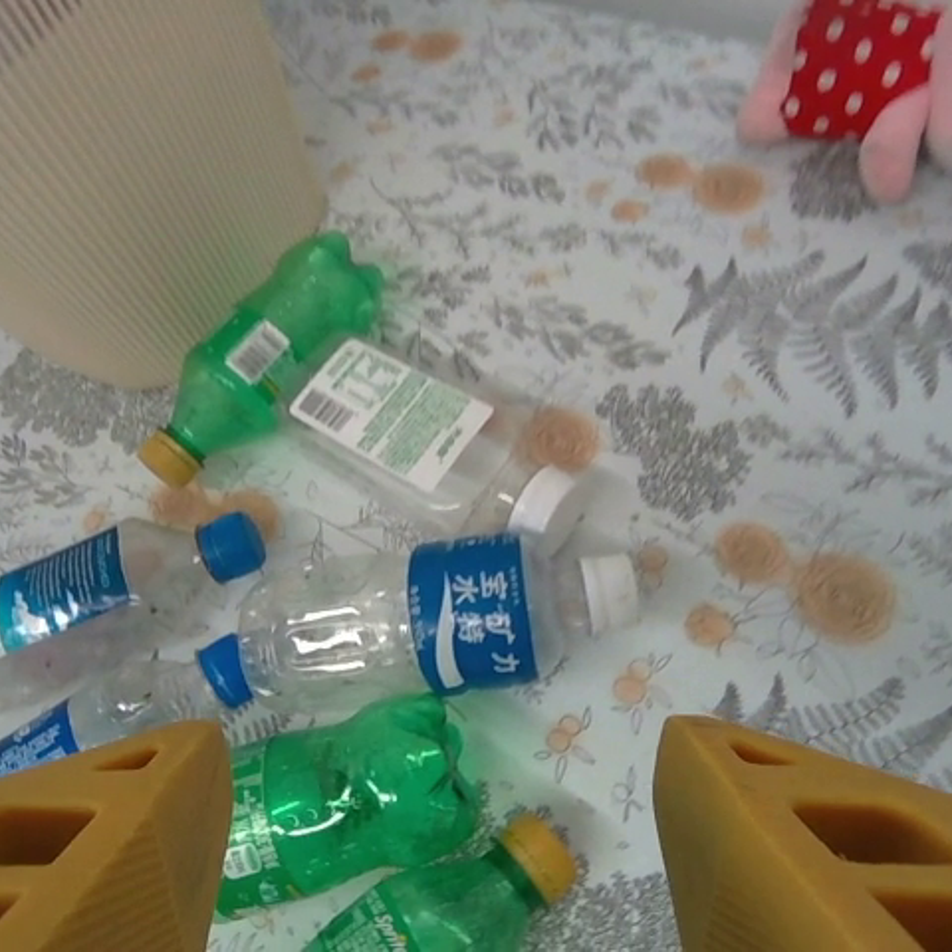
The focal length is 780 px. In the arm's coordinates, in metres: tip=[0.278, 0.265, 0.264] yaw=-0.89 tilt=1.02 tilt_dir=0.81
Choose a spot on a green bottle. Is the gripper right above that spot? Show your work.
Green bottle: pixel (338, 794)
Going straight down, the gripper lands at: (577, 883)
Error right in the picture ≈ -0.082 m
Error up in the picture ≈ 0.029 m
Picture right, in the arm's axes = (cos(yaw), sin(yaw)) = (cos(-0.89), sin(-0.89)) = (0.629, -0.777)
Picture up, in the arm's axes = (-sin(yaw), cos(yaw)) = (0.777, 0.629)
Move = error right × picture right + error up × picture up = -0.082 × (0.629, -0.777) + 0.029 × (0.777, 0.629) = (-0.029, 0.082) m
New position = tip + move = (0.278, 0.265) + (-0.029, 0.082) = (0.249, 0.347) m
Distance to move = √((-0.029)² + 0.082²) = 0.087 m
Lined up (within 0.02 m)? 0.087 ≥ 0.02, so no
